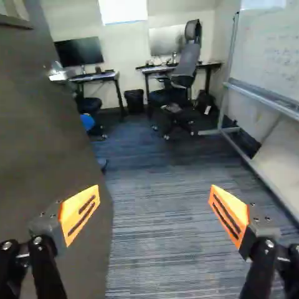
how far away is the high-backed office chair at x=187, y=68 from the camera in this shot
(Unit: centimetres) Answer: 182 cm or so.
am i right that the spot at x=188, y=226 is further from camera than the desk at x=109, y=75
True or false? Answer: False
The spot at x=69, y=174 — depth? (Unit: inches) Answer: Approximately 25 in.
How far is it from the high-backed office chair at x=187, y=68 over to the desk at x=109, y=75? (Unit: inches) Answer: Roughly 51 in.
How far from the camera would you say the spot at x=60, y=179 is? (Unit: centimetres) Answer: About 56 cm.
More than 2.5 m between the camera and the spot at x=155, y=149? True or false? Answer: False
